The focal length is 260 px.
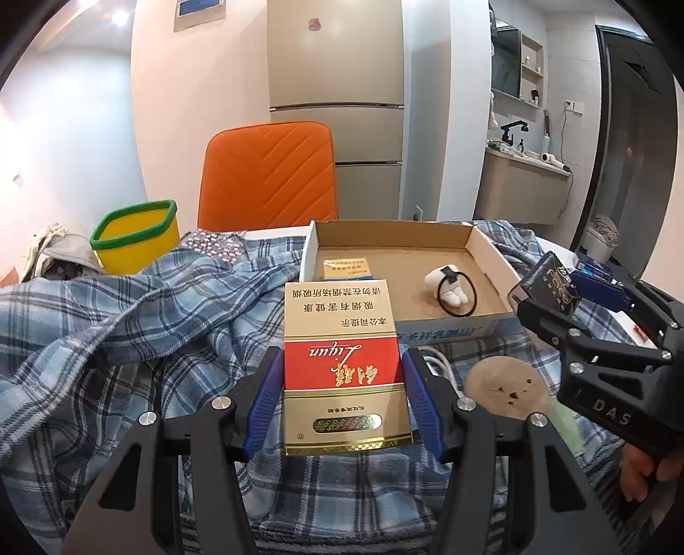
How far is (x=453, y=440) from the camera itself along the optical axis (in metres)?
0.061

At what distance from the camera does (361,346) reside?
4.58 inches

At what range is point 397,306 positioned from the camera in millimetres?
273

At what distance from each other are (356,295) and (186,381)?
0.160 meters

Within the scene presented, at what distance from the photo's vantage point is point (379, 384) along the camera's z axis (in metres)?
0.107

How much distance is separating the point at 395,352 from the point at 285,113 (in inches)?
38.13

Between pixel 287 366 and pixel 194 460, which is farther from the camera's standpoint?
pixel 287 366

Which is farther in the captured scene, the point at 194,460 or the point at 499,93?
the point at 499,93

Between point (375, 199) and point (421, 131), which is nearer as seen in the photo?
point (375, 199)

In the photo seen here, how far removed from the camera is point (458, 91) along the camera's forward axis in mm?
847

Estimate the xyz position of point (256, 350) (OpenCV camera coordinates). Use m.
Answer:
(-0.070, 0.054, 0.205)

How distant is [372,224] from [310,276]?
0.123 meters

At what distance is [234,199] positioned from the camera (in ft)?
1.953

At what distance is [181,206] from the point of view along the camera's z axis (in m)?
1.379

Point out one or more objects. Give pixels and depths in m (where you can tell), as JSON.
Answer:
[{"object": "yellow bin", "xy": [137, 239], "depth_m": 0.254}, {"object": "plaid cloth", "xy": [107, 325]}, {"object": "black hair tie", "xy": [449, 290]}, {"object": "orange chair", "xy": [267, 171], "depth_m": 0.565}, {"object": "black pack", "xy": [552, 282], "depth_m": 0.137}]

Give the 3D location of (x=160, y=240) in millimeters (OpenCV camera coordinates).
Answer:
(-231, -57, 276)

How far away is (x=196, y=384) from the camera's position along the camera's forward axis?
0.177 m

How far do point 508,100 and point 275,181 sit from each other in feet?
5.775
